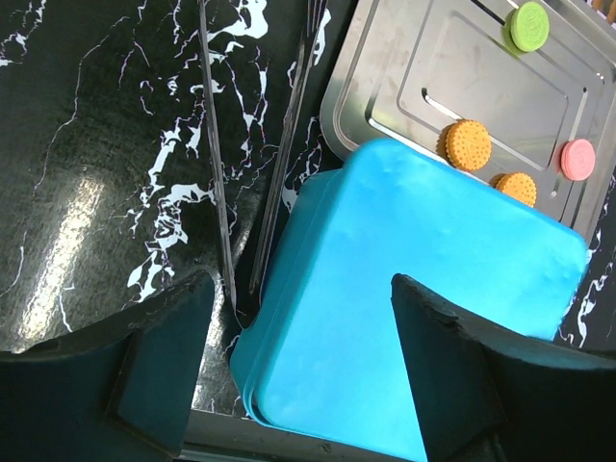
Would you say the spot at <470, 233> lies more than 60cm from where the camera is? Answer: no
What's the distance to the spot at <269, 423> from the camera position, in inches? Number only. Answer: 8.4
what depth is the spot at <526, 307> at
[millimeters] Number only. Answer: 247
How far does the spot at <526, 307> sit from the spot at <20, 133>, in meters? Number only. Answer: 0.342
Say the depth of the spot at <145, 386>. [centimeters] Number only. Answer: 8.7
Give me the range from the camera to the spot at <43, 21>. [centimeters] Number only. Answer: 22.9
